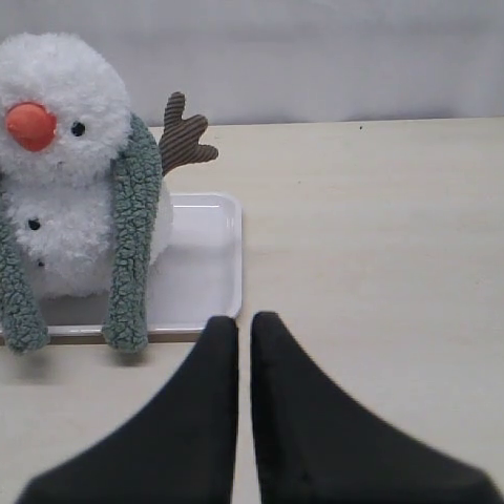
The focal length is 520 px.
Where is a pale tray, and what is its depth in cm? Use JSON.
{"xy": [195, 284], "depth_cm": 42.4}
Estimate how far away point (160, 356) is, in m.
0.362
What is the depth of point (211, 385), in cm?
8.4
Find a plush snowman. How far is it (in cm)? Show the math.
Pixel: (62, 200)
Edges: (61, 33), (63, 295)
Size in pixels = √((63 − 61)² + (295 − 33)²) = 262 px
True size ≈ 18.0 cm
Distance from the camera = focal length × true size / size in pixels = 520 × 18.0 / 262 = 35.7 cm
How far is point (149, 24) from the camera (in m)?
0.629
